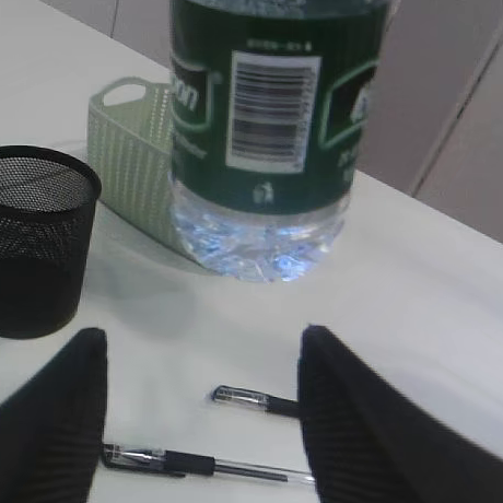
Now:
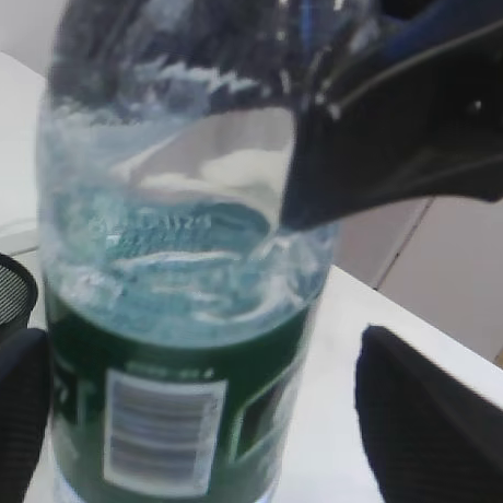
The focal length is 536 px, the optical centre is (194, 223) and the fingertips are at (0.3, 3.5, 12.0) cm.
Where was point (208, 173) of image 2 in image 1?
out of view
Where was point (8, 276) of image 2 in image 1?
[70, 174]
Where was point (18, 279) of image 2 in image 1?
[80, 176]
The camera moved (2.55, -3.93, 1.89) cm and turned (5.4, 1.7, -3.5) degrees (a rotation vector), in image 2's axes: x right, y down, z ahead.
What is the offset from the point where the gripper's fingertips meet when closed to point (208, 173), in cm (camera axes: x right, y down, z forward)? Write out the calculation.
In image 1: out of view, so can't triangulate
Depth by eye: about 10.0 cm
Right of the camera = (x - centre x) * depth / focal length = (208 - 194) * 10.0 / 536 = 0.3 cm
Down from the camera = (y - centre y) * depth / focal length = (173 - 223) * 10.0 / 536 = -0.9 cm
Offset = (right, down, depth) - fingertips = (0.3, -0.9, 10.0) - (0.3, 3.5, 12.0) = (0.0, -4.4, -2.0) cm
Between the fingers? no
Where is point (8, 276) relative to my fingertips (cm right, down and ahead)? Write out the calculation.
In image 1: (70, 174)
Lens distortion: small
Corrected for the turn = (70, 174) rotated by (-5.4, -1.7, 3.5) degrees = (55, 216)
Parallax in y = 216 - 276 = -60 px
Pixels from centre = 216 - 223 = -7 px
Depth = (focal length * move down - pixels from centre * move ahead) / parallax = (536 * (-3.93) - (-7) * 1.89) / (-60) = (-2106.48 - (-13.23)) / (-60) = -2093.25 / (-60) = 34.9 cm
Right of the camera = (x - centre x) * depth / focal length = (8 - 194) * 34.9 / 536 = -12.1 cm
Down from the camera = (y - centre y) * depth / focal length = (276 - 223) * 34.9 / 536 = 3.5 cm
Offset = (right, down, depth) - fingertips = (-12.1, 3.5, 34.9) - (0.3, 3.5, 12.0) = (-12.4, 0.0, 22.9) cm
Between the fingers? no
